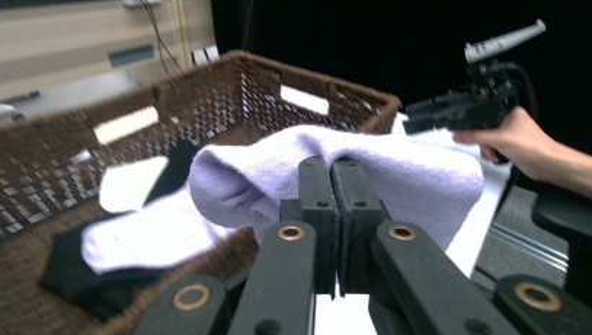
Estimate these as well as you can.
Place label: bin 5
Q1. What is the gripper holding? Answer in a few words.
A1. A pale lavender cloth

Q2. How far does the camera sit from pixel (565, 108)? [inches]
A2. Looks like 37.0 in.

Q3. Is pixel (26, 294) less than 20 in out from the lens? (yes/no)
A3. yes

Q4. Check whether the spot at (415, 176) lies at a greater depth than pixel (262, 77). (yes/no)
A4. no

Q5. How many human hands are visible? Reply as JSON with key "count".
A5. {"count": 1}

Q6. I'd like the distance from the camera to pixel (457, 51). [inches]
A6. 42.8 in.

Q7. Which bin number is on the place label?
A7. The place label gives bin 5.

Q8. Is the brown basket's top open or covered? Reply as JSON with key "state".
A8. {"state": "open"}

